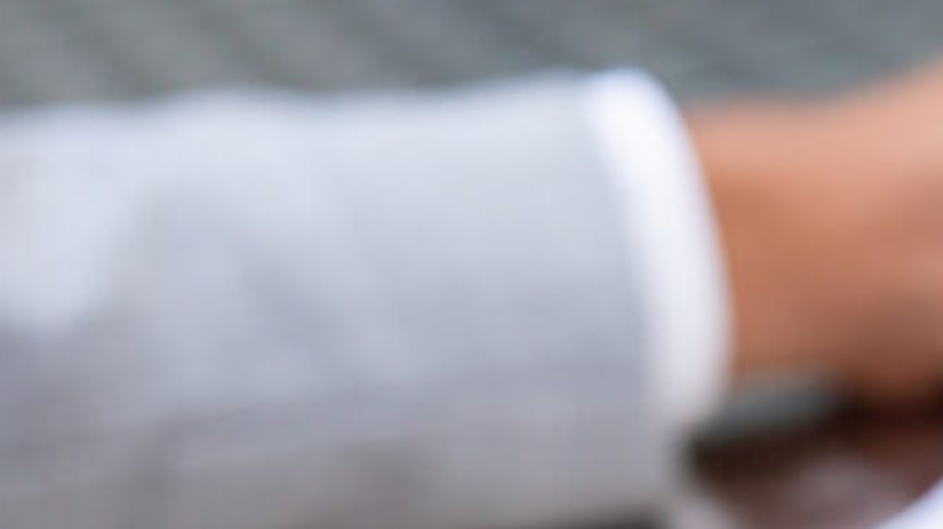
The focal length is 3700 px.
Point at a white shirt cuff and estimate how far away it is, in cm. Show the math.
Pixel: (667, 245)
Edge pixels: (629, 72), (705, 417)
Size in pixels = sqrt((705 - 629)**2 + (417 - 72)**2) = 353 px
Physical size ~ 7.5 cm
Distance from the camera = focal length * physical size / size in pixels = 3700 * 7.5 / 353 = 78.6 cm
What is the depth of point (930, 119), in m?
0.811
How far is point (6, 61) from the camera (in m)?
0.989
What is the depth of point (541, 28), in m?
1.003
